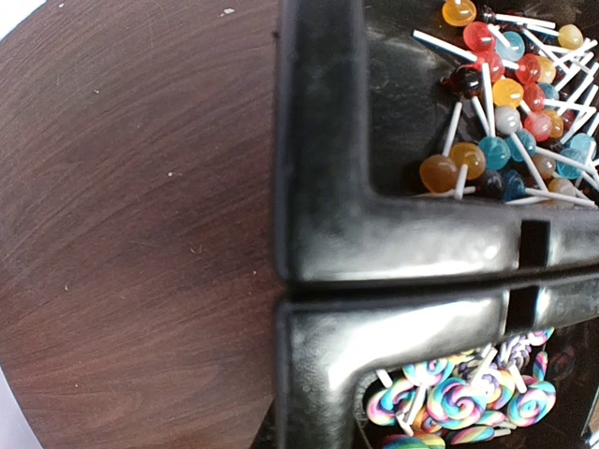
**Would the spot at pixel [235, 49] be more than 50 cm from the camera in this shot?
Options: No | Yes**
No

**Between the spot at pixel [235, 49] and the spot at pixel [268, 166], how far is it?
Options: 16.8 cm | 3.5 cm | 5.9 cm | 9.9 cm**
9.9 cm

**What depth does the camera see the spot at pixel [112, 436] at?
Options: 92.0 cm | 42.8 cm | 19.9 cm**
19.9 cm

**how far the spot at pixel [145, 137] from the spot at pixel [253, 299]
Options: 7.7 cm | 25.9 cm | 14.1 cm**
14.1 cm

